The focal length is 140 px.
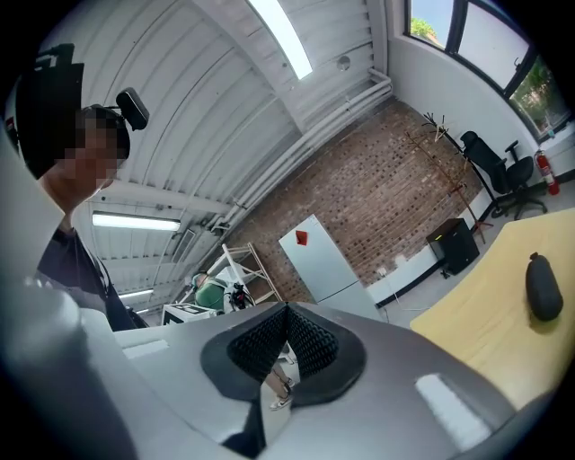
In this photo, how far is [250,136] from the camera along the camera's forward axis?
1.55 meters

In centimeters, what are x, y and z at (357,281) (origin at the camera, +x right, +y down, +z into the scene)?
(67.9, 48.9, 120.9)

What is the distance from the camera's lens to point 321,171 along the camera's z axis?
6.437ft

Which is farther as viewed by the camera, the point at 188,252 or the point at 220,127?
the point at 188,252

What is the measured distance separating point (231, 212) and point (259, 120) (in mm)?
1433

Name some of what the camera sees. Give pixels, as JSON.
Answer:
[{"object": "table", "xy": [485, 322]}, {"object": "case", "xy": [543, 286]}]

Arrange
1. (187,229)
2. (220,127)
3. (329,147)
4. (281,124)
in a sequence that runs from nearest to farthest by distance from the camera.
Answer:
(220,127), (281,124), (329,147), (187,229)

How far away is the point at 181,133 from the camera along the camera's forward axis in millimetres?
1021

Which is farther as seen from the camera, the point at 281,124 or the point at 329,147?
the point at 329,147

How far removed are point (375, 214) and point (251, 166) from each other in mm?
1993

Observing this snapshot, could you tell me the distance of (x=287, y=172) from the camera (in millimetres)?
2018

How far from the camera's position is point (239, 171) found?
1.97 metres

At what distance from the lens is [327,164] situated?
1.92 m

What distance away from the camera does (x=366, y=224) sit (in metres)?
1.70

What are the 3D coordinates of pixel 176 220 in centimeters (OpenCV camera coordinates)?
(-156.2, -16.3, 157.0)

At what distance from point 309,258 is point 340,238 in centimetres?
69.1

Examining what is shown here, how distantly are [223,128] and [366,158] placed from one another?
6.406 ft

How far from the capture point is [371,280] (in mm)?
1635
